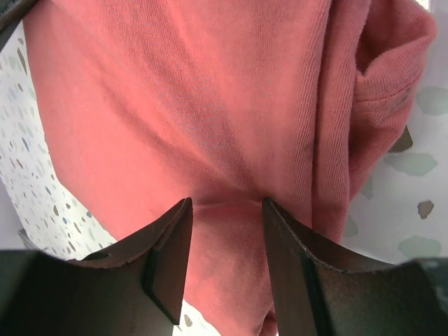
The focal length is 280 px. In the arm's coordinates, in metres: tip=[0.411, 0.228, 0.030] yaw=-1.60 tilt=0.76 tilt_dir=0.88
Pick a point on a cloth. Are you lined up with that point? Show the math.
Cloth: pixel (231, 104)
Where the gripper would land if it went straight down: (227, 205)
Offset right in the image ≈ 0.003 m
Offset up in the image ≈ 0.055 m
Image right, in the arm's axes = (cos(yaw), sin(yaw)) = (cos(-1.60), sin(-1.60)) = (-0.029, -1.000)
Image up, in the arm's axes = (-sin(yaw), cos(yaw)) = (1.000, -0.029)
Move = offset right × image right + offset up × image up = 0.003 × (-0.029, -1.000) + 0.055 × (1.000, -0.029) = (0.055, -0.005) m
New position = tip + move = (0.411, 0.228) + (0.055, -0.005) = (0.466, 0.223) m
Length of the move = √(0.055² + (-0.005)²) = 0.055 m
Lined up (within 0.02 m)? 0.055 ≥ 0.02, so no
